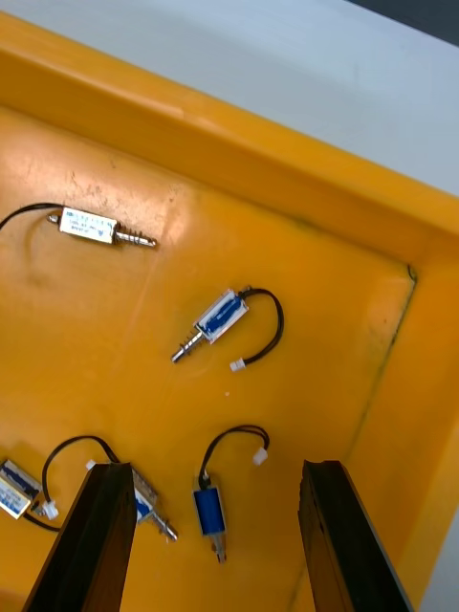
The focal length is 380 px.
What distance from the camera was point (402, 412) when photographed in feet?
0.664

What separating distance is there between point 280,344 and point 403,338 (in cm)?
7.3

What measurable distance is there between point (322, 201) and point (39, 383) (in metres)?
0.188

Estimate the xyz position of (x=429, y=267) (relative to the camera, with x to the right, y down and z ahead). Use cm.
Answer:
(12.3, -1.7, 21.9)

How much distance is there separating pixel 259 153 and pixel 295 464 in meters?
0.179

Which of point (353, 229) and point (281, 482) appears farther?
point (281, 482)

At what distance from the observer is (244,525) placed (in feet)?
0.745

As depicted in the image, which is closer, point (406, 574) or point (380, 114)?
point (406, 574)

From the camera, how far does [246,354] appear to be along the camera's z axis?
0.225m

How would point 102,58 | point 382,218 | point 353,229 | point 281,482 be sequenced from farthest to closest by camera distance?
point 281,482 > point 353,229 > point 382,218 > point 102,58

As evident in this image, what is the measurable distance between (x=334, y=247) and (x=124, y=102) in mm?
140

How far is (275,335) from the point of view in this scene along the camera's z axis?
8.87 inches

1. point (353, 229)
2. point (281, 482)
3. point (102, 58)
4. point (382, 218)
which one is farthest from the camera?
point (281, 482)

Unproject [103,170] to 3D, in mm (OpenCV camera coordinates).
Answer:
(-68, -74, 219)

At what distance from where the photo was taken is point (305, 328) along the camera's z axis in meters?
0.227

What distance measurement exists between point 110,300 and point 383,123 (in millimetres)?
199

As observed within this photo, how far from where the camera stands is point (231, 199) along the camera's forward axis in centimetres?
22.4

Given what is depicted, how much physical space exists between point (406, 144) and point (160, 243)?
0.164m

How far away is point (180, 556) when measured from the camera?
0.741 feet

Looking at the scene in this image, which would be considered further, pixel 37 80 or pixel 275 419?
pixel 275 419

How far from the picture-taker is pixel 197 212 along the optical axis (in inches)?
8.77

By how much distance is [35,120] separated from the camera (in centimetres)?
21.6

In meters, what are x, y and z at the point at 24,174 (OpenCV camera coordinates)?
(-0.114, -0.071, 0.217)
